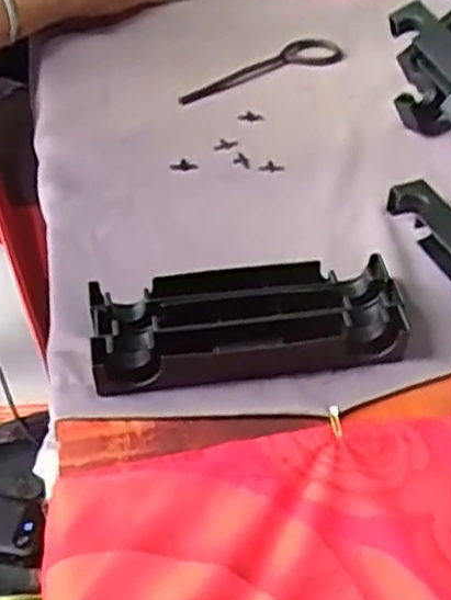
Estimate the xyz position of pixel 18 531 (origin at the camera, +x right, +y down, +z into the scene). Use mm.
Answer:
(-231, 259, 868)

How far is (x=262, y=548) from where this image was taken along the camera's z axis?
0.409m

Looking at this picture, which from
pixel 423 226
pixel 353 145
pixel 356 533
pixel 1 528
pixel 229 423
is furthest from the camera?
pixel 1 528

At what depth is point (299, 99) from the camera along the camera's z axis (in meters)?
0.722

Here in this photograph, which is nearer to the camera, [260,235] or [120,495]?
[120,495]

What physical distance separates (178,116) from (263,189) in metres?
0.114

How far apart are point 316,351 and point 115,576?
7.20 inches

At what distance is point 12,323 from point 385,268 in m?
0.966

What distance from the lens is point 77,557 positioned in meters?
0.408

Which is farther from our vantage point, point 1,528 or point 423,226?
point 1,528

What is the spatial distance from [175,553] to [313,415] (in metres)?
0.119

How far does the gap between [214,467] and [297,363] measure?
3.51 inches

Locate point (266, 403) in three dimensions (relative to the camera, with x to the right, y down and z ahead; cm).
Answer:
(2.5, 6.4, 47.9)

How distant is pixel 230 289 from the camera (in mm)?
508

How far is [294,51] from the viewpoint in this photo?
76.4 cm

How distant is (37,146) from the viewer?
2.263 ft

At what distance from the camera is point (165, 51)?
0.746 meters

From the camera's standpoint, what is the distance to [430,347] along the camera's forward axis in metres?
0.513

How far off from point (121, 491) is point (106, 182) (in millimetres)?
284

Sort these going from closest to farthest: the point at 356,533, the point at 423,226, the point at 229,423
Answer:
the point at 356,533 < the point at 229,423 < the point at 423,226

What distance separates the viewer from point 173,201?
0.623m

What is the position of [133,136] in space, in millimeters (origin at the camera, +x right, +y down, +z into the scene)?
(-77, -136, 666)

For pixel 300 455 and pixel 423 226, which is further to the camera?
pixel 423 226
